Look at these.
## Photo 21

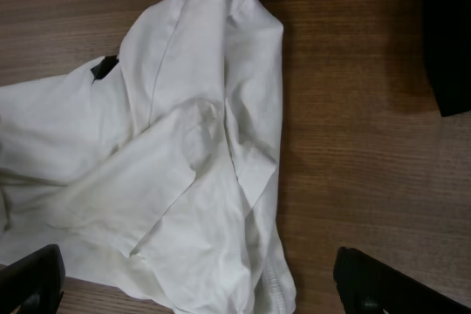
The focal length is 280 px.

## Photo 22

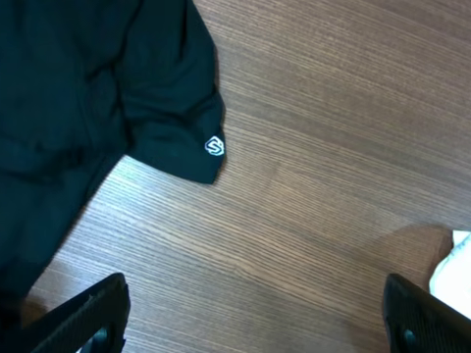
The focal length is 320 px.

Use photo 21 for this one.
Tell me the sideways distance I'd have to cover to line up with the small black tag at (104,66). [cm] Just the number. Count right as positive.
-8.6
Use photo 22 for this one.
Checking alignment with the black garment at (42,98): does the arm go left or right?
left
